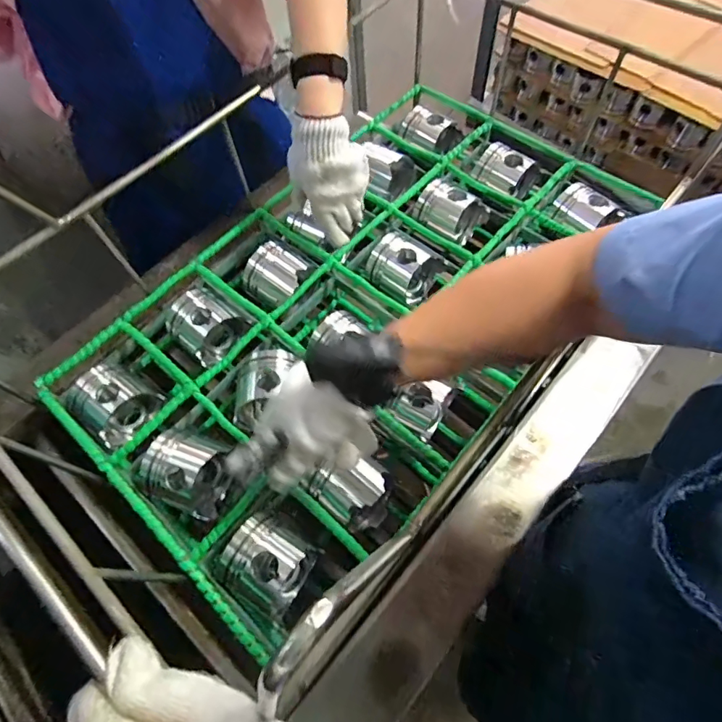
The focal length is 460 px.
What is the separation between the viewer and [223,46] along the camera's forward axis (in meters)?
0.628

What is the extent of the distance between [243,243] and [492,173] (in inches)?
16.86

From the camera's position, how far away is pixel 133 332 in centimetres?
62.5

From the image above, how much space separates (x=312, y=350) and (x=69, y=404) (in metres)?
0.458

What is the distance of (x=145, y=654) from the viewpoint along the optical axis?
0.262 metres

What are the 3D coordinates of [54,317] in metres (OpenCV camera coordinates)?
(-0.782, -0.110, 1.175)

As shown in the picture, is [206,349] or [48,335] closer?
[206,349]

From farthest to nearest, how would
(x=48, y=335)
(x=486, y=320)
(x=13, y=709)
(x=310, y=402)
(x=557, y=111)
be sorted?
(x=557, y=111)
(x=48, y=335)
(x=13, y=709)
(x=310, y=402)
(x=486, y=320)

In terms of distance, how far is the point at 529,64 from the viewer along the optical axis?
1.463 m

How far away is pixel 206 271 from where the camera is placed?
667 millimetres

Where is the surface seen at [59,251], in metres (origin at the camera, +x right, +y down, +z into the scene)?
(-0.741, -0.270, 1.133)

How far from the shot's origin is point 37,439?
26.19 inches

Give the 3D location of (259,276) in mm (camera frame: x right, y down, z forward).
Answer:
(-153, -127, 694)

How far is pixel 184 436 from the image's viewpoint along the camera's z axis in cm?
58.4

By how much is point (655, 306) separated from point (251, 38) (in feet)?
2.143

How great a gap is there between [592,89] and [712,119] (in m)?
0.320

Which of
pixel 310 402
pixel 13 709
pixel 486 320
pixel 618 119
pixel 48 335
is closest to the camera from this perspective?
pixel 486 320

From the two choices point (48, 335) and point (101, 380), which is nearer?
point (101, 380)

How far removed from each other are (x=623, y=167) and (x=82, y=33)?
1291mm

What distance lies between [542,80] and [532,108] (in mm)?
93

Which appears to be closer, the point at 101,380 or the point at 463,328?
the point at 463,328

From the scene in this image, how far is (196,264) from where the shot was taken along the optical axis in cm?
66.7

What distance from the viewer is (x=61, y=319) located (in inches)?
46.94
